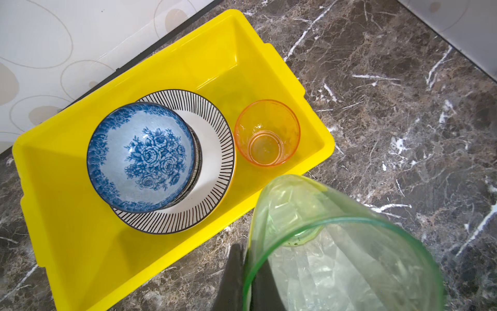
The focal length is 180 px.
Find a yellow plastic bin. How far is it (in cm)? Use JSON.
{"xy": [99, 258], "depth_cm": 25.0}
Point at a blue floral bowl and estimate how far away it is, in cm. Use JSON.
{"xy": [144, 162], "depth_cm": 24.0}
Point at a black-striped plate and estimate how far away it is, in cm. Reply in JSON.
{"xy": [173, 219], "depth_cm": 25.2}
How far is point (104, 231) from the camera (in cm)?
28.1
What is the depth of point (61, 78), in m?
0.344
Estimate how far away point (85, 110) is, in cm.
24.8
